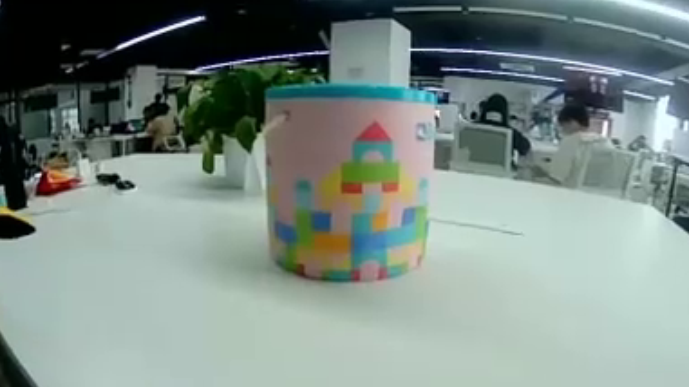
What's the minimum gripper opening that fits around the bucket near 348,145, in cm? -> The real-world width of the bucket near 348,145 is close to 17.5 cm.
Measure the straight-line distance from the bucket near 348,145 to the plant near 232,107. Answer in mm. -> distance from the bucket near 348,145 to the plant near 232,107 is roughly 485 mm
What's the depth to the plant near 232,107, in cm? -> The plant near 232,107 appears at a camera distance of 72.7 cm.
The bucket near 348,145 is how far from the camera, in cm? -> The camera is separated from the bucket near 348,145 by 35.0 cm.
